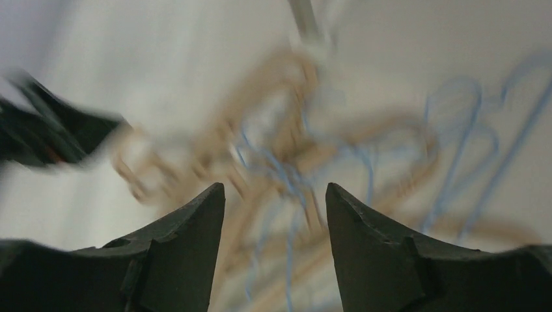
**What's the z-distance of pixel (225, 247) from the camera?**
Depth: 0.348 m.

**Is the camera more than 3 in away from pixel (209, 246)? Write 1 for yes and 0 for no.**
1

